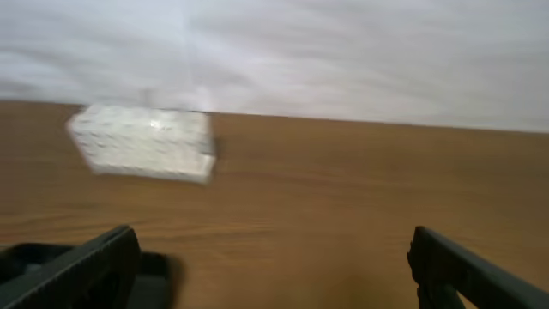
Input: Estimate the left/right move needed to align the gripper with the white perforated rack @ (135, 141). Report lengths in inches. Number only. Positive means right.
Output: -8.2
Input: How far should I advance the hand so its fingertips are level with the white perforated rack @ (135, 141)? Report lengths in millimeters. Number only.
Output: 252
